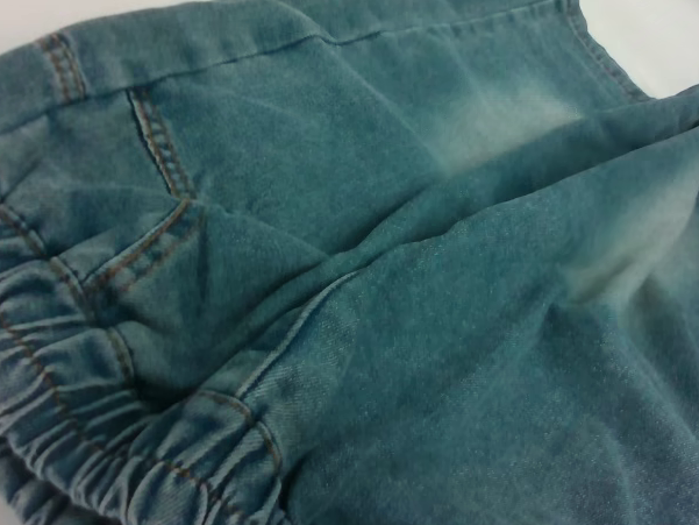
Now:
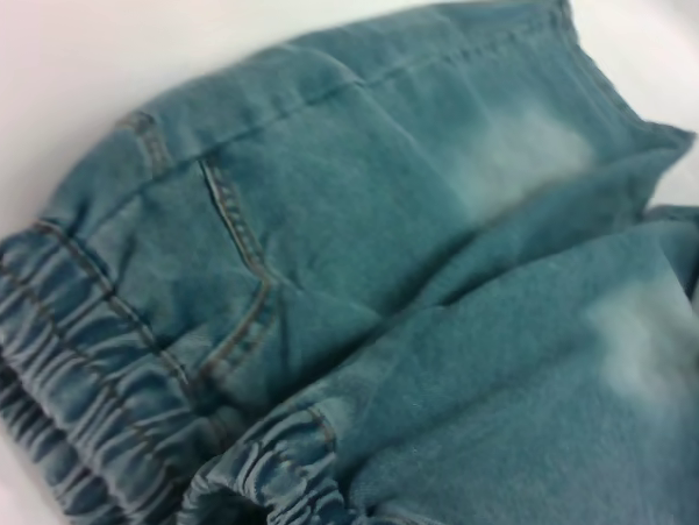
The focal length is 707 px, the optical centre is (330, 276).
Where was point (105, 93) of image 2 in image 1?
hidden
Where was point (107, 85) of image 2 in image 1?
hidden
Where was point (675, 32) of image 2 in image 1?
out of view
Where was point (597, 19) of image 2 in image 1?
out of view
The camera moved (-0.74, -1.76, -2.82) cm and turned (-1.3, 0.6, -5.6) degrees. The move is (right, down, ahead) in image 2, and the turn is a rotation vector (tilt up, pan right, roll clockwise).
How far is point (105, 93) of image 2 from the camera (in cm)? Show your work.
In image 1: hidden, so can't triangulate
Depth by eye ~ 30.9 cm
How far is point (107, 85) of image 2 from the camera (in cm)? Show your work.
In image 1: hidden, so can't triangulate
Depth by eye ~ 31.2 cm
